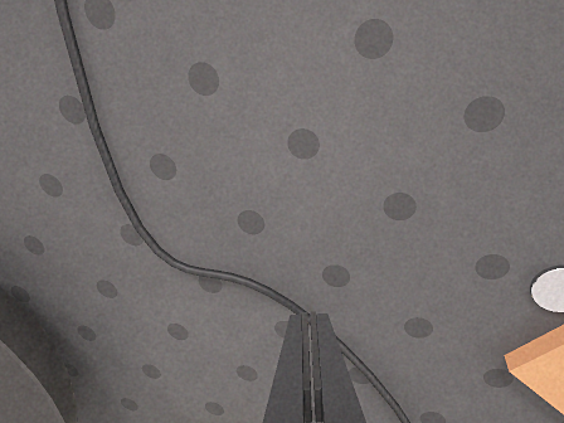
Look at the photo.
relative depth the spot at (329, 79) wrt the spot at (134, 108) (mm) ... -20
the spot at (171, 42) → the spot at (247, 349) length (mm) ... 131
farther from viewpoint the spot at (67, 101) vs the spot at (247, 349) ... spot at (247, 349)
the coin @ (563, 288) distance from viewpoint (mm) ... 127
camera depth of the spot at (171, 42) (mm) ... 118
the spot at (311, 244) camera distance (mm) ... 144
